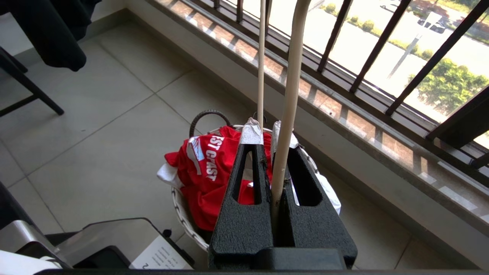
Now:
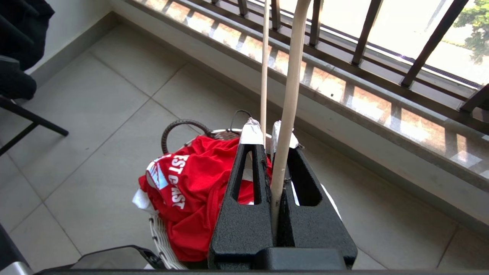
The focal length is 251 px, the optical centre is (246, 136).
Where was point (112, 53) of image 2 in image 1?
[120, 46]
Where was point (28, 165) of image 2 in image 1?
[13, 137]
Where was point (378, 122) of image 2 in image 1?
[365, 139]
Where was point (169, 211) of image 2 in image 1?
[202, 181]
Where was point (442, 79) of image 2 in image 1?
[413, 114]
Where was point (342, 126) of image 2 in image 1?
[333, 142]
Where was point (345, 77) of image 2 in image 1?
[341, 102]
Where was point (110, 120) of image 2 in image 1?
[111, 107]
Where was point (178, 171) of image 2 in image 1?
[216, 148]
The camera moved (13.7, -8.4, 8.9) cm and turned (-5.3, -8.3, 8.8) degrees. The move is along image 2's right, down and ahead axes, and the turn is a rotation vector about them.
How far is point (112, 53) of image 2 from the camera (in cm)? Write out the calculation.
Same point in image 1: (120, 46)
Lens distortion: small
With the camera's turn undone = (120, 46) rotated by (5.3, 8.3, -8.8) degrees = (146, 43)
Disparity in x = 146 - 112 = 34 px
Pixels from centre = 146 - 246 = -100 px
Depth = (focal length × move right - pixels from centre × move ahead) / disparity = (251 × 13.7 - (-100) × 8.9) / 34 = (3438.7 - (-890)) / 34 = 4328.7 / 34 = 127.3 cm
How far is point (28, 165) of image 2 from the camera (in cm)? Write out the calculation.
Same point in image 1: (13, 137)
Lens distortion: small
With the camera's turn undone = (13, 137) rotated by (5.3, 8.3, -8.8) degrees = (74, 144)
Disparity in x = 74 - 28 = 46 px
Pixels from centre = 74 - 246 = -172 px
Depth = (focal length × move right - pixels from centre × move ahead) / disparity = (251 × 13.7 - (-172) × 8.9) / 46 = (3438.7 - (-1530.8)) / 46 = 4969.5 / 46 = 108.0 cm
